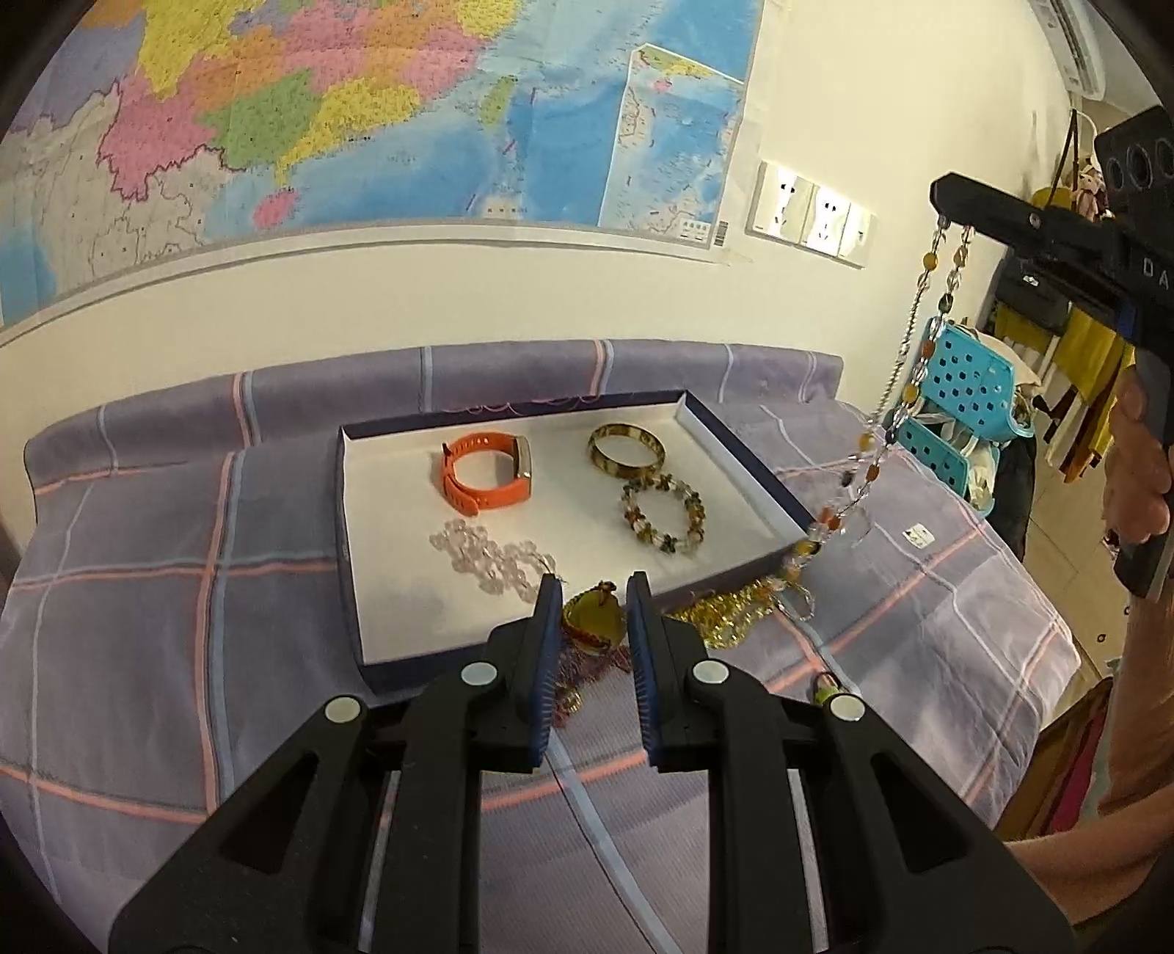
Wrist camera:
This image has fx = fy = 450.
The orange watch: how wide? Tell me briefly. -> 5.9 cm wide.
